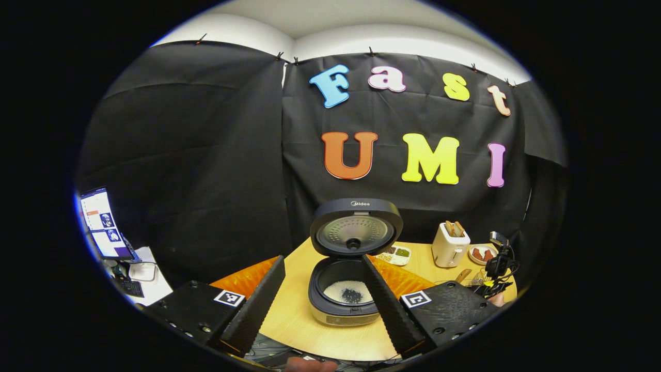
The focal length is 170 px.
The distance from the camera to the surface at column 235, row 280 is 8.5 centimeters.
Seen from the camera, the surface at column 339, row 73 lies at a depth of 79.6 centimeters.
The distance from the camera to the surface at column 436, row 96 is 65.1 centimeters.
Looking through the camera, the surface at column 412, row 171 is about 80.2 centimeters away.
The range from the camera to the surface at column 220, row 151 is 65.2 centimeters.
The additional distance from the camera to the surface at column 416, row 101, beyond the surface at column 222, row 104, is 12.3 centimeters.
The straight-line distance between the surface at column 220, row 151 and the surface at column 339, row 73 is 86.3 centimeters.
